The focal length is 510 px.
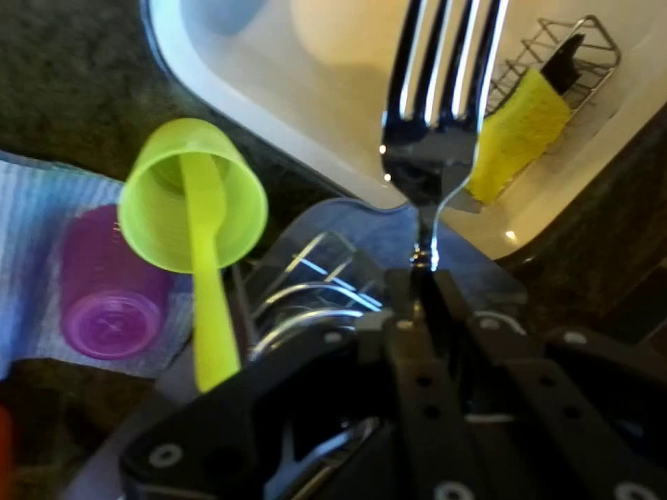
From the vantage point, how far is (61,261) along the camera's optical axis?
336mm

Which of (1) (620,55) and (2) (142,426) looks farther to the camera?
(1) (620,55)

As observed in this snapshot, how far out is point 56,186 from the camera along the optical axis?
0.318 metres

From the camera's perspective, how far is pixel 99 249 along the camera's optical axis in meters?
0.304

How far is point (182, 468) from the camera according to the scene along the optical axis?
0.082m

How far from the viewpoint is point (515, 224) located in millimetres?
524

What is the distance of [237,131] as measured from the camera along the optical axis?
36.3 cm

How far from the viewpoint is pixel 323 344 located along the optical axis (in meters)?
0.117

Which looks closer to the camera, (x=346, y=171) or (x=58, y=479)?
(x=346, y=171)

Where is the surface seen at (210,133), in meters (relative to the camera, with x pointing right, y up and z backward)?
(-0.074, 0.070, -0.306)

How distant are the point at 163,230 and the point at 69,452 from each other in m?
0.296

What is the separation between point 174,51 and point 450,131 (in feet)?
0.727

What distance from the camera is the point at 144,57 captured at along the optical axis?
0.306 meters

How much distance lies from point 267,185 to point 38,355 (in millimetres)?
217

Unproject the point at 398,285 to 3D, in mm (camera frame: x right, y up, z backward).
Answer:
(20, -11, -154)

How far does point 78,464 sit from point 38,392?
0.332ft

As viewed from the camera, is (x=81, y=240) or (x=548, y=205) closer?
(x=81, y=240)

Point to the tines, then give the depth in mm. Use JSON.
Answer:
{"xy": [440, 69], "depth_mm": 166}
